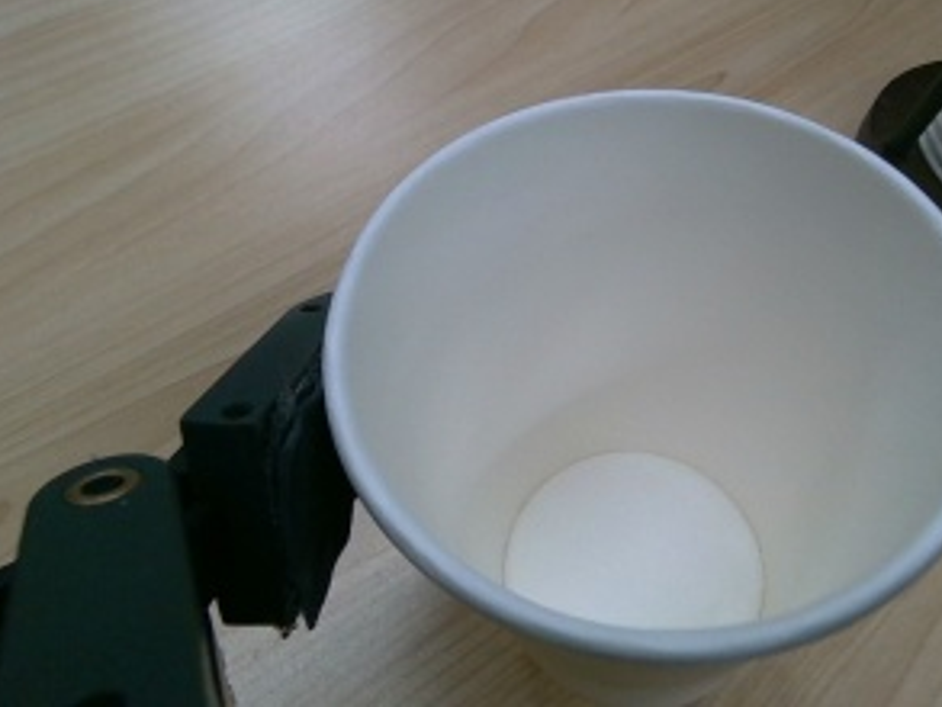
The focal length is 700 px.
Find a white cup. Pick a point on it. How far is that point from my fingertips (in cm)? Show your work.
Where the fingertips would meet: pixel (615, 367), depth ≈ 11.4 cm
White cup: pixel (667, 355), depth ≈ 12.9 cm
Forward = object depth − fingertip depth = 12.9 − 11.4 = 1.5 cm
Right of the fingertips ≈ 1.1 cm
Down from the fingertips ≈ -0.1 cm
Straight-line distance = √(forward² + right² + down²) = √(1.5² + 1.1² + (-0.1)²) = 1.9 cm
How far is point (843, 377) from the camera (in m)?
0.097
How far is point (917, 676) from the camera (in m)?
0.153
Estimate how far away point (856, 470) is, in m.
0.092
